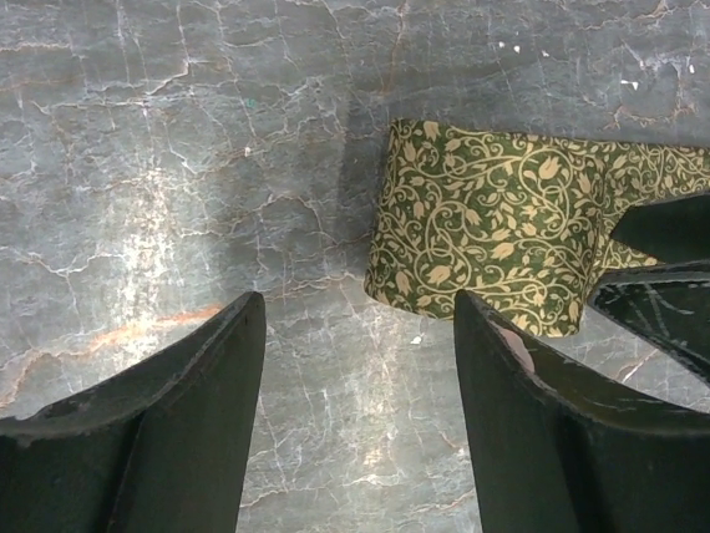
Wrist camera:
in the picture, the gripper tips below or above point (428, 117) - below
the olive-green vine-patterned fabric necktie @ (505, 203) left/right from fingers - right by 2 inches
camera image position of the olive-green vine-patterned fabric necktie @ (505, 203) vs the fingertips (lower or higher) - higher
